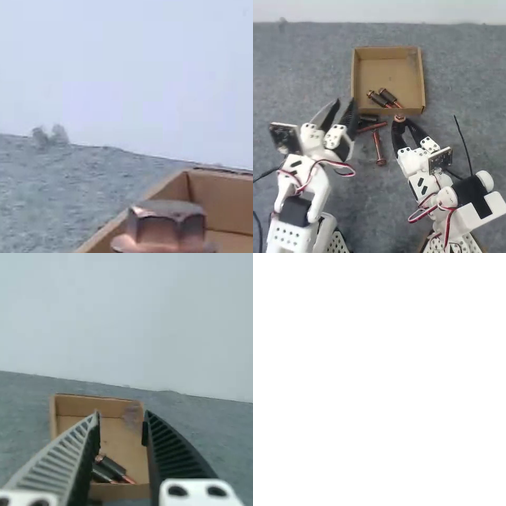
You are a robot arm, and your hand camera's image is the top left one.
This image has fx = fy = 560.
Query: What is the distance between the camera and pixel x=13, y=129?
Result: roughly 57.7 centimeters
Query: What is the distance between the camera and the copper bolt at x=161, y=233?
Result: roughly 10.4 centimeters
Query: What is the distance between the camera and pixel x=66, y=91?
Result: roughly 52.9 centimeters
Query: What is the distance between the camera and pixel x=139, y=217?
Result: roughly 10.5 centimeters
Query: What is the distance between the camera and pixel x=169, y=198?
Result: roughly 31.9 centimeters
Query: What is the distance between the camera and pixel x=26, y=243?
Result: roughly 35.0 centimeters
